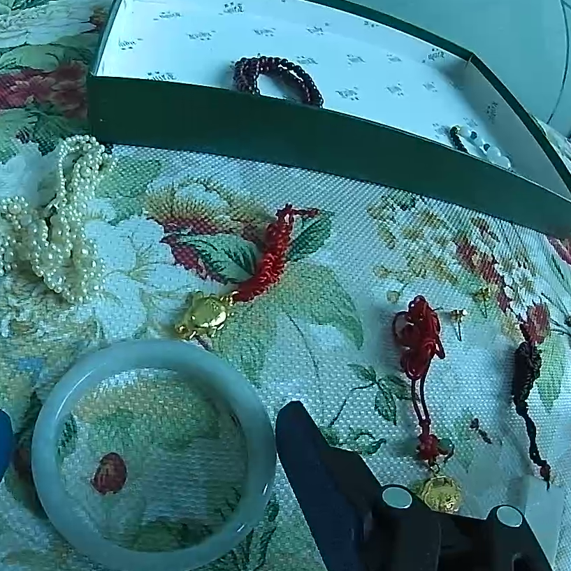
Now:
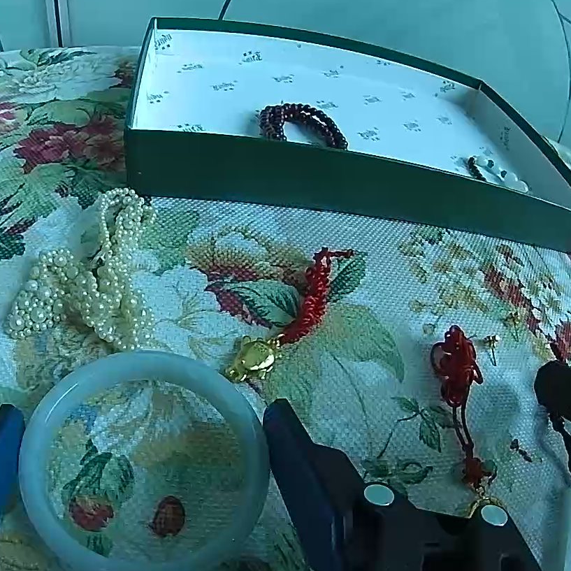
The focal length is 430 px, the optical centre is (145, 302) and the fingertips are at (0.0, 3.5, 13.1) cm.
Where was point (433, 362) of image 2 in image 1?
[395, 331]
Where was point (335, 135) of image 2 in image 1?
[311, 91]
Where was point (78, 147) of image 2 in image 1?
[44, 92]
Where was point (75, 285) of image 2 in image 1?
[27, 234]
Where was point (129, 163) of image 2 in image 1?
[92, 110]
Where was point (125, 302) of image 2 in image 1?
[76, 252]
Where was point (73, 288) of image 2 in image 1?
[24, 237]
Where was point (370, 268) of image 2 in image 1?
[335, 228]
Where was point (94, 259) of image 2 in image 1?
[48, 207]
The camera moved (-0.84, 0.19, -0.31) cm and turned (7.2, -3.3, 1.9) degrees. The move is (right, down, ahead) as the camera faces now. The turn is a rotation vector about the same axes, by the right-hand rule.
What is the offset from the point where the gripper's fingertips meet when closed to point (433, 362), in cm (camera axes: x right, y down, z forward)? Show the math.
Match in image 1: (395, 331)
Lens distortion: too large to triangulate
Estimated depth ≈ 14.1 cm
Right of the camera ≈ 11.4 cm
Down from the camera ≈ 2.4 cm
From the fingertips = (right, down, depth) − fingertips = (11.4, 2.4, 14.1) − (0.0, 3.5, 13.1) = (11.4, -1.1, 1.0) cm
If I closed now, would that point be between the fingertips? no
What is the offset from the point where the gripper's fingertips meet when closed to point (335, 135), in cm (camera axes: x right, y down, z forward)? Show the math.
Match in image 1: (311, 91)
Lens distortion: too large to triangulate
Estimated depth ≈ 22.2 cm
Right of the camera ≈ 11.2 cm
Down from the camera ≈ -9.8 cm
From the fingertips = (right, down, depth) − fingertips = (11.2, -9.8, 22.2) − (0.0, 3.5, 13.1) = (11.2, -13.3, 9.1) cm
If I closed now, would that point be between the fingertips? no
